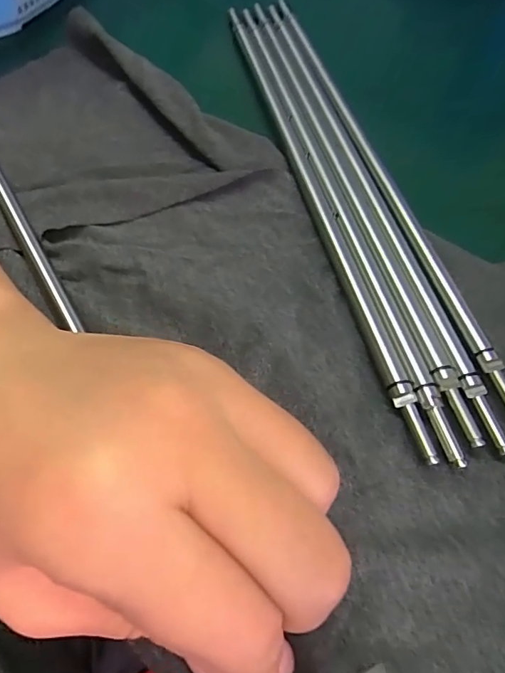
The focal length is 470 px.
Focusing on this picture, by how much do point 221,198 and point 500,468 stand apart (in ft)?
0.478

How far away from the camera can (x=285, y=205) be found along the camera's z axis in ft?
0.660

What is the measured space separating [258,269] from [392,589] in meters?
0.117

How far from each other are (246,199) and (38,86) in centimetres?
13.8

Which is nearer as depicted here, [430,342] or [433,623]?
[433,623]

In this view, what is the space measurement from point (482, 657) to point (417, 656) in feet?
0.058

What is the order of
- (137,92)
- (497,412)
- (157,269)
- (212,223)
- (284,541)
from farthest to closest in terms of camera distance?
(137,92)
(212,223)
(157,269)
(497,412)
(284,541)

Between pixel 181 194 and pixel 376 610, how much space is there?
0.165 meters

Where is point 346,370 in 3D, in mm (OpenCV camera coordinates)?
(32, 12, 161)

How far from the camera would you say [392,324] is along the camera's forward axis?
0.167 meters

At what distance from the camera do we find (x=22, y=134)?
0.741 ft

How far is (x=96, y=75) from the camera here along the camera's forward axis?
250mm

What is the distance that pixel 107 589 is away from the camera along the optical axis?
0.257ft

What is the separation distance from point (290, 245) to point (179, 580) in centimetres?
14.0

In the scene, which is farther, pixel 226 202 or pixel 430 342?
pixel 226 202

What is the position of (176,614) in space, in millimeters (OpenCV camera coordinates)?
(-13, 49, 82)

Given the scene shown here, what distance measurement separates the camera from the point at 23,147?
22.2 cm

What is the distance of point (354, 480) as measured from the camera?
0.141 metres

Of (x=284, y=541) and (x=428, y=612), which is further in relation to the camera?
(x=428, y=612)

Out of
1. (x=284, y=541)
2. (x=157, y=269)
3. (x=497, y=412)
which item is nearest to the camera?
(x=284, y=541)

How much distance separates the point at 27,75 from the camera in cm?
25.3

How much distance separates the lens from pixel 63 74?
0.831 feet

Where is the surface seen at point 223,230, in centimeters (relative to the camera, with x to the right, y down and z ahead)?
(-1.2, -4.4, 19.7)
